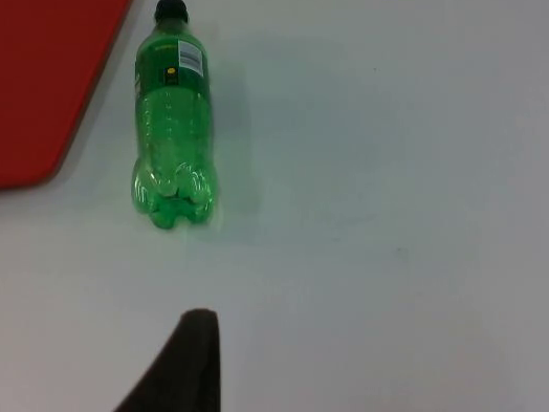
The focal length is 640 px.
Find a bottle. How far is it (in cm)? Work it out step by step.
Pixel: (174, 183)
Edges: (135, 112), (211, 112)
Span in pixels = 211 - 135 = 76 px
Actual span: about 5.8 cm
Distance = focal length * actual span / span in pixels = 640 * 5.8 / 76 = 48.8 cm
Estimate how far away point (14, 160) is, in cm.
52.4
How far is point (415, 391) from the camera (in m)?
0.39
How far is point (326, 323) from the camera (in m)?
0.42
